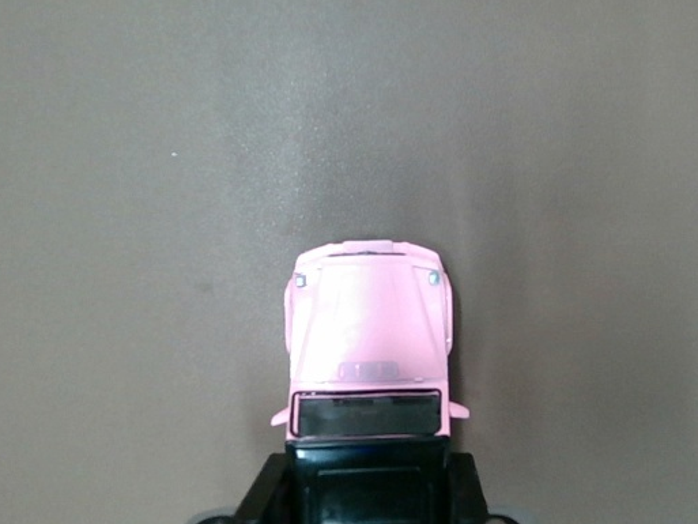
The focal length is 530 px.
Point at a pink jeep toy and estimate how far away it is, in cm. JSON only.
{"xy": [366, 302], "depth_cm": 15.4}
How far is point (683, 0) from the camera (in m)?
0.172
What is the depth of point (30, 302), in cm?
18.2
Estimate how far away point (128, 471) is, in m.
0.186
